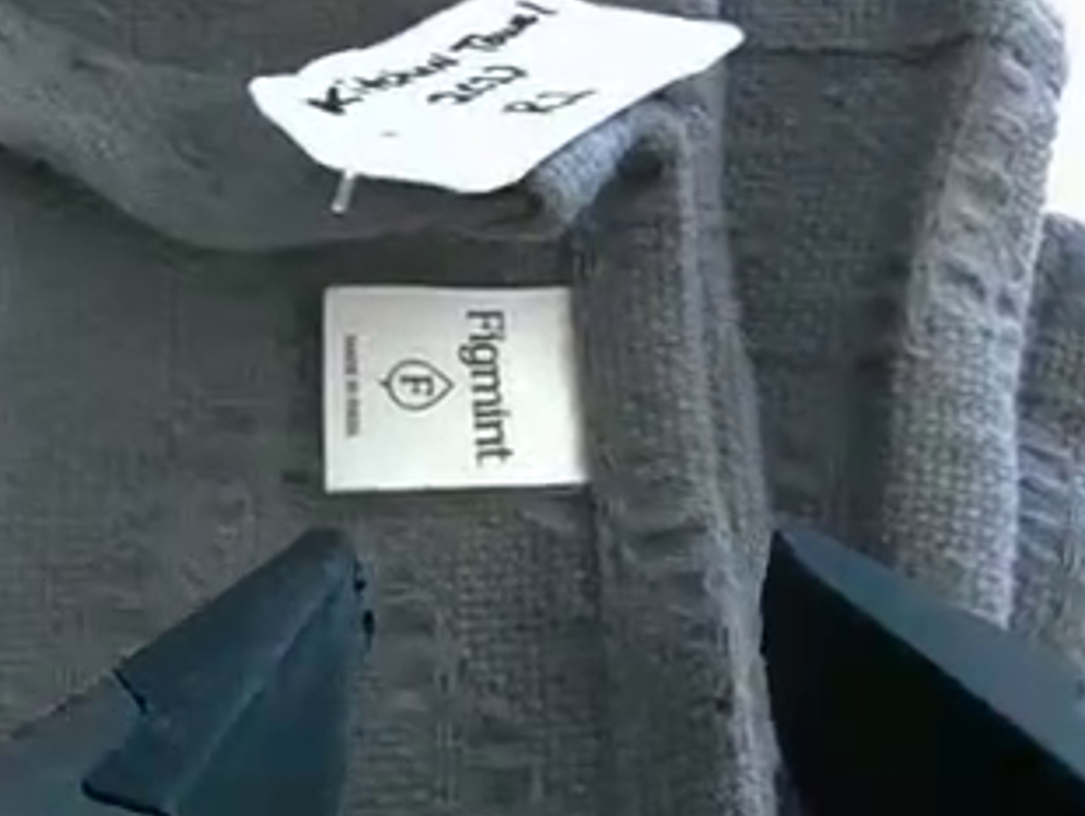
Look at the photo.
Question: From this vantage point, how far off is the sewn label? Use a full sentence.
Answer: Seen from the camera, the sewn label lies at a depth of 15.3 centimetres.

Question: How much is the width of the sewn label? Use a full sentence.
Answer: The real-world width of the sewn label is close to 3.4 centimetres.

